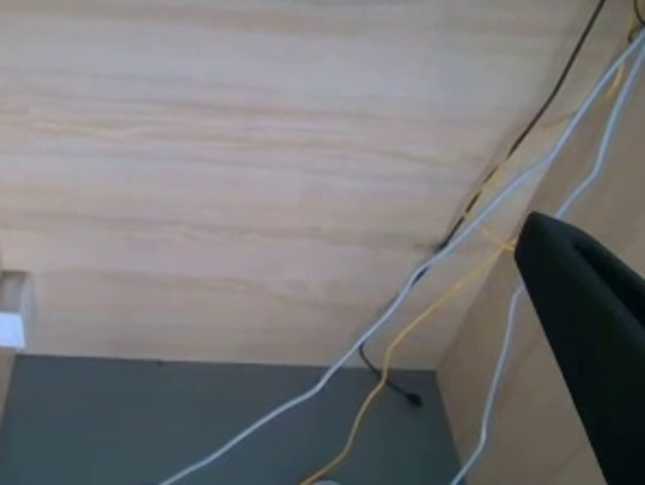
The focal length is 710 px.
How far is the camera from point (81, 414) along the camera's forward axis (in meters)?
1.069

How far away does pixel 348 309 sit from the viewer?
3.775 ft

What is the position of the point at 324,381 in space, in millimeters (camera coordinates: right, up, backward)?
(2, -229, -1205)

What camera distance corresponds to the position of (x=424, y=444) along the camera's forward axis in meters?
1.182

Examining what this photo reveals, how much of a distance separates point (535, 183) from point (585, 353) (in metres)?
0.927

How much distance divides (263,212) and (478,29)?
33.7 centimetres

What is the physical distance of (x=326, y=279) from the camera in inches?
43.06

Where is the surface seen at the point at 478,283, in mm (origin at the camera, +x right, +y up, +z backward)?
(226, -64, -1142)

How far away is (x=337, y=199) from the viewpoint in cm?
98.9

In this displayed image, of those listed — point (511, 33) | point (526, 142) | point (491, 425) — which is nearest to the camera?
point (511, 33)

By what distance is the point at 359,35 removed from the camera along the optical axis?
2.728 feet

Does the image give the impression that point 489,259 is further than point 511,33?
Yes

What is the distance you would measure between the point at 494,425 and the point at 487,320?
0.490 ft

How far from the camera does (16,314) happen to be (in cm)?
92.9

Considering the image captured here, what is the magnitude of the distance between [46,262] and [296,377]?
0.449 m

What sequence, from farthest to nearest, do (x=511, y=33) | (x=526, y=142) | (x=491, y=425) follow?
(x=491, y=425) > (x=526, y=142) > (x=511, y=33)

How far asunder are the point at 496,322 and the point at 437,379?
0.633ft

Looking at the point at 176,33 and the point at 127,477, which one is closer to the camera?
the point at 176,33

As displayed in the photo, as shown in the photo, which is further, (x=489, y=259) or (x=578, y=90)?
(x=489, y=259)

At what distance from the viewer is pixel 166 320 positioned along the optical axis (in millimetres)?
1100

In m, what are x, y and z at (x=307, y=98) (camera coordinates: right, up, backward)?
(-0.019, 0.165, -0.876)

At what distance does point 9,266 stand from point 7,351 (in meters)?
0.160

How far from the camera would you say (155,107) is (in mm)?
842
